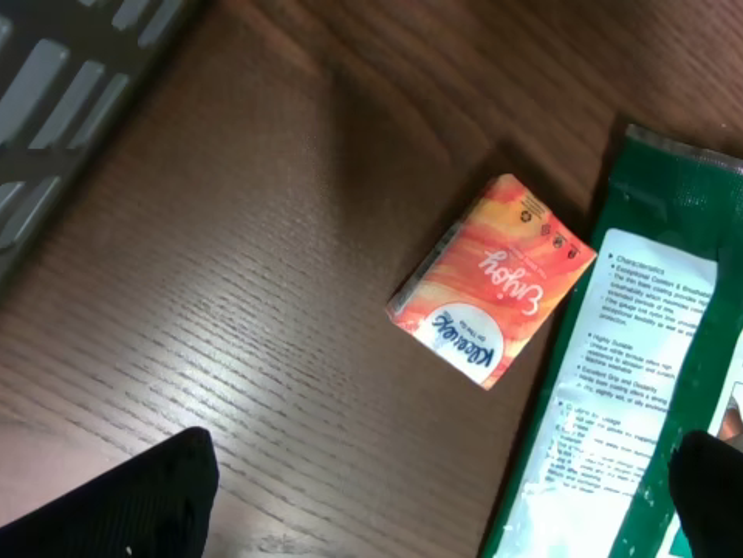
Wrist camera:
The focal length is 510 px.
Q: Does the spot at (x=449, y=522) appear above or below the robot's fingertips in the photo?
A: In the photo, the spot at (x=449, y=522) is below the robot's fingertips.
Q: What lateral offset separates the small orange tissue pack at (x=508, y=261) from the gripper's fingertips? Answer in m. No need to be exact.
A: 0.03 m right or so.
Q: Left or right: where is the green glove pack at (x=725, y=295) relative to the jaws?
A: Easy: right.
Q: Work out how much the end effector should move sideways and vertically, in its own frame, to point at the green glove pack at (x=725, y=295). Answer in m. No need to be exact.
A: It's 0.13 m right and 0.03 m down.
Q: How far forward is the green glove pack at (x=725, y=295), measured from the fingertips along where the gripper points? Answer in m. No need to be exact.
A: 0.12 m.
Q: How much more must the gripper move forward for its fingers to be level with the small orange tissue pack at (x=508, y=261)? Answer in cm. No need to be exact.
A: 11 cm forward.
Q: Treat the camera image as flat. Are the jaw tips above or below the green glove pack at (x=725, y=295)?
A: In the camera image, the jaw tips are below the green glove pack at (x=725, y=295).
